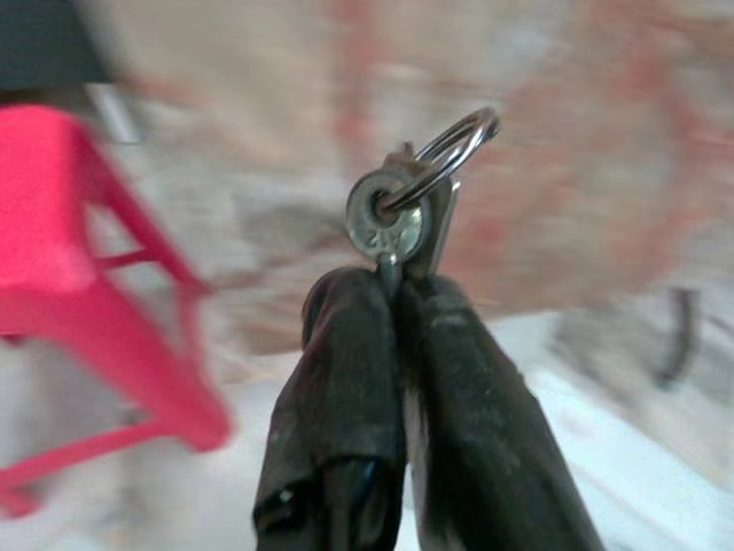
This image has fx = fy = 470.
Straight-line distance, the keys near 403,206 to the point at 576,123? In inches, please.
14.0 in
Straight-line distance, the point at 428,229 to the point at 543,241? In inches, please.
17.9 in
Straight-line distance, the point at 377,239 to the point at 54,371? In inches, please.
37.5 in
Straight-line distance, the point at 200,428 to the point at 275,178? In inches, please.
20.7 in
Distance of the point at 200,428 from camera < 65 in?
Yes
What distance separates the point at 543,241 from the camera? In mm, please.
503 mm
